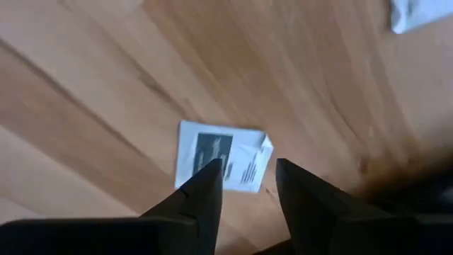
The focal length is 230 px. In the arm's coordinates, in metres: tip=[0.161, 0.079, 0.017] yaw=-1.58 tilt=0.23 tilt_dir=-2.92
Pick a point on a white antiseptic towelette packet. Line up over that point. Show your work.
White antiseptic towelette packet: pixel (241, 146)
Where the gripper would land: (245, 131)
Offset right in the picture ≈ -0.002 m
Offset up in the picture ≈ -0.011 m
Picture right, in the arm's axes = (cos(yaw), sin(yaw)) = (cos(-1.58), sin(-1.58)) = (-0.009, -1.000)
Picture up, in the arm's axes = (-sin(yaw), cos(yaw)) = (1.000, -0.009)
Move = offset right × picture right + offset up × picture up = -0.002 × (-0.009, -1.000) + (-0.011) × (1.000, -0.009) = (-0.011, 0.002) m
Target = tip + move = (0.161, 0.079) + (-0.011, 0.002) = (0.150, 0.081) m
Distance to move = √((-0.011)² + 0.002²) = 0.011 m
Already lined up (within 0.02 m)? 0.011 < 0.02, so yes
